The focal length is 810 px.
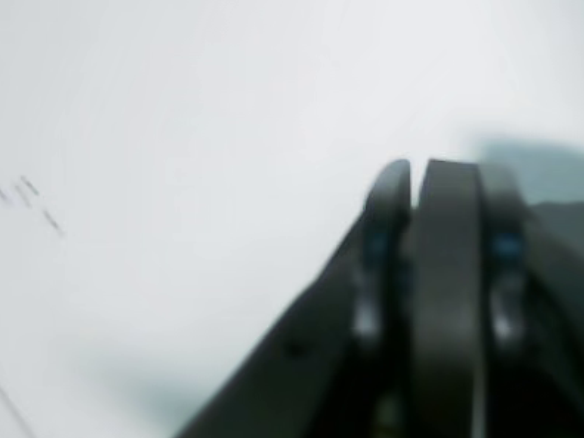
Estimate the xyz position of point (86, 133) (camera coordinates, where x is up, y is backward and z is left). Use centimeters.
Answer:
(1.7, -18.1, 4.1)

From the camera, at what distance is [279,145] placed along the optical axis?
0.161 m

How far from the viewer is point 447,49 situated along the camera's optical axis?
14.3 centimetres

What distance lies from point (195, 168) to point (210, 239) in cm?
1.4

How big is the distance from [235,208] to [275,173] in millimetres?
12

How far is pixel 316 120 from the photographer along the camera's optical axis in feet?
0.514

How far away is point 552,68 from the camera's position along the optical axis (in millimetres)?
133

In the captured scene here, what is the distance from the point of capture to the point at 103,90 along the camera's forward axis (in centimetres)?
17.8

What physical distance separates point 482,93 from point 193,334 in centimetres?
7.9

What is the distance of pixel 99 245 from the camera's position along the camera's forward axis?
0.184 metres

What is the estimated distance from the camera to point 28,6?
0.184 m

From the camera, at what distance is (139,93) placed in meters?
0.174

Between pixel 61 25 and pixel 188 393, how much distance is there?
79mm

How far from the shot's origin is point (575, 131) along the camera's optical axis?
12.9 centimetres

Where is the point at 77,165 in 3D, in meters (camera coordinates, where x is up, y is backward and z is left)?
(0.010, -0.183, 0.043)

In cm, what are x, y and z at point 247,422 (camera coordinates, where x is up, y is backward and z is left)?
(-1.9, -7.6, 0.4)
